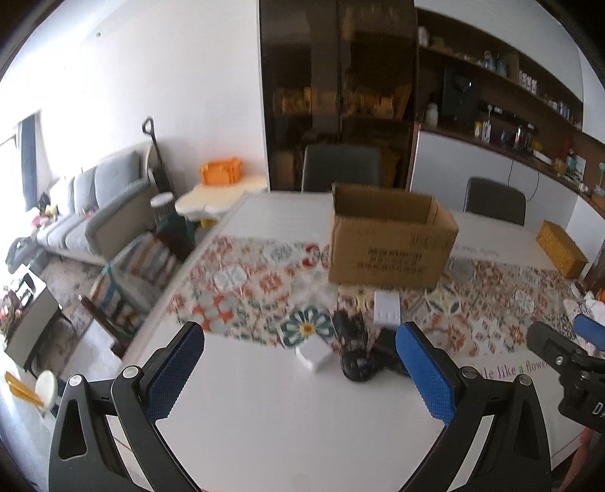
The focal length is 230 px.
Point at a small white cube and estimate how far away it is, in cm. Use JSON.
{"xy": [313, 355], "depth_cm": 31.4}
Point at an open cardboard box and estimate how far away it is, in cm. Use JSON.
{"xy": [389, 238], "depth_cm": 37.0}
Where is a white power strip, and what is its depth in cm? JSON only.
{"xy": [386, 309], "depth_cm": 38.8}
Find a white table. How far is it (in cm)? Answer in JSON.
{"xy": [264, 408], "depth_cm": 27.5}
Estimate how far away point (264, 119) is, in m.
1.137
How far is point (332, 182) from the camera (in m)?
1.043
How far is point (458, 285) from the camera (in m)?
0.438
